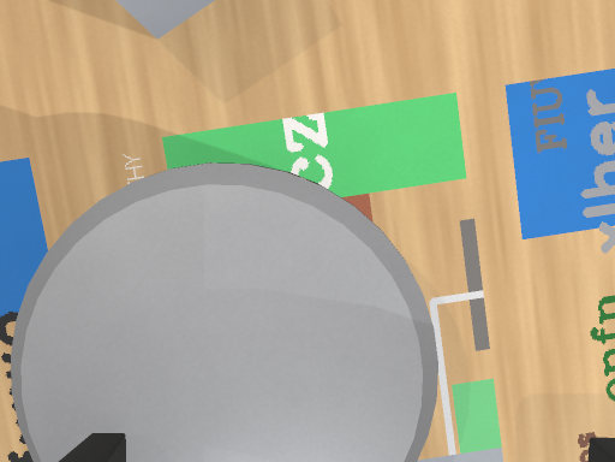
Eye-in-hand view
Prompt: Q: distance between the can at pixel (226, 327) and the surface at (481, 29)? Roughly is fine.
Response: 9cm

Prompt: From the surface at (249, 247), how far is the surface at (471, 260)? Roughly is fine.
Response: 6cm

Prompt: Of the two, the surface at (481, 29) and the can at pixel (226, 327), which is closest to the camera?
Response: The can at pixel (226, 327)

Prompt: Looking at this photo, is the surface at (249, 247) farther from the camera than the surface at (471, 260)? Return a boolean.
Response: False

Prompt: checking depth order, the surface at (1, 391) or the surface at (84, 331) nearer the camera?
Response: The surface at (84, 331)

